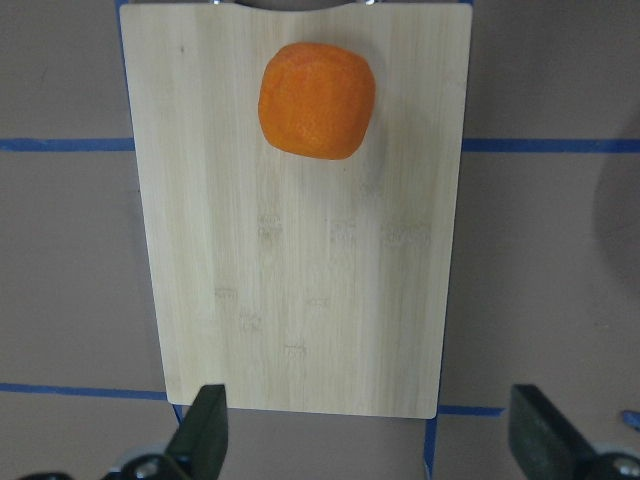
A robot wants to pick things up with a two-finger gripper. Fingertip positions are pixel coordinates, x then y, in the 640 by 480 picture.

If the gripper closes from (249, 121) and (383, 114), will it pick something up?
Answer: Yes

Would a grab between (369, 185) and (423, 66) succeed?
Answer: No

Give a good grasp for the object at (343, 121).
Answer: [[245, 86], [387, 114]]

